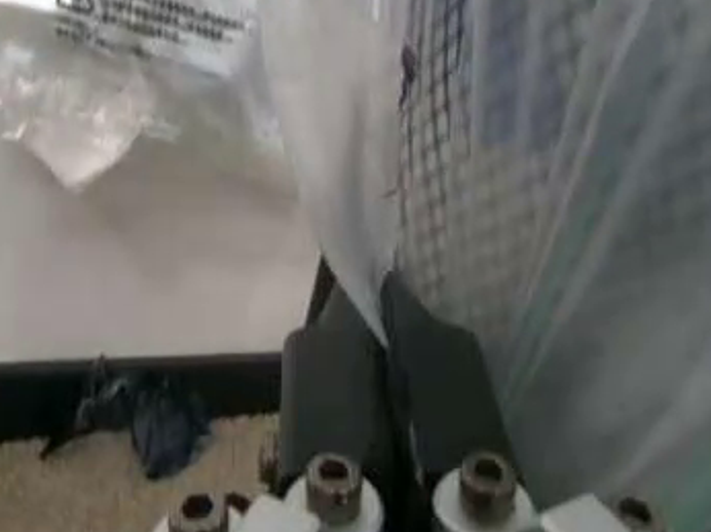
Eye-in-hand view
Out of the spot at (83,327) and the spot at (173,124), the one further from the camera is the spot at (83,327).
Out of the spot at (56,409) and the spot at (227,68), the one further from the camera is the spot at (56,409).
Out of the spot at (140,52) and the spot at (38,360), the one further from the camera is the spot at (38,360).
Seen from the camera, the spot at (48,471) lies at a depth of 464 millimetres.
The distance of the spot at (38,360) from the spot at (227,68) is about 219 millimetres.
